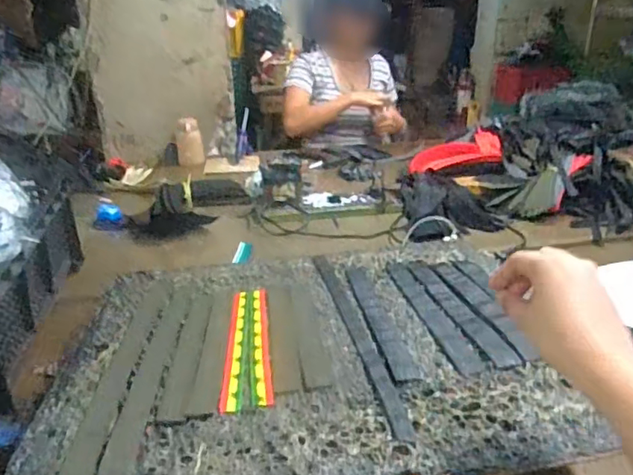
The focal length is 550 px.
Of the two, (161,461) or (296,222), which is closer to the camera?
(161,461)

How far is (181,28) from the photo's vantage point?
174.1 cm

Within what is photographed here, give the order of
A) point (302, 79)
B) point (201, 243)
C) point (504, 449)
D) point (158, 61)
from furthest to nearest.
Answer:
point (302, 79) → point (158, 61) → point (201, 243) → point (504, 449)

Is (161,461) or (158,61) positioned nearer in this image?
(161,461)

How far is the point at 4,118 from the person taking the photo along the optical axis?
7.068 feet

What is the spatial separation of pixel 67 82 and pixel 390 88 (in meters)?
1.325

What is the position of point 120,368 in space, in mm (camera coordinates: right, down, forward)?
(-212, 142, 599)

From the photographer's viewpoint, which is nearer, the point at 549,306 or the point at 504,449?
the point at 549,306

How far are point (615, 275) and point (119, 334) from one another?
2.566ft

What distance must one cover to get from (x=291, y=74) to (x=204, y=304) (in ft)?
4.895

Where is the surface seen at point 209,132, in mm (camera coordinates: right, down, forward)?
(-369, -361, 1907)

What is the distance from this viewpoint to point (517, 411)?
0.478 metres

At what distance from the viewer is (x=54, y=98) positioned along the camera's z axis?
2.256 metres

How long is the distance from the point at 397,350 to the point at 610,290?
1.611 feet

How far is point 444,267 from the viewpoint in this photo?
2.611 ft

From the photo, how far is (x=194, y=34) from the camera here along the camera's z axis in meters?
1.748

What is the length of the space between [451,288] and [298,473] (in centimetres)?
36.7

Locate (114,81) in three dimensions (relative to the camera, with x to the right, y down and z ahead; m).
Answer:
(-0.662, -0.511, 1.816)

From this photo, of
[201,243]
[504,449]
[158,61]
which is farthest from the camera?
[158,61]

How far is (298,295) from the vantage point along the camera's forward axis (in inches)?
29.46

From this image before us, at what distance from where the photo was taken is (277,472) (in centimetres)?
43.4

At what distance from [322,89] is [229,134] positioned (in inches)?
14.72

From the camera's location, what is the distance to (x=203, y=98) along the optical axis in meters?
1.852
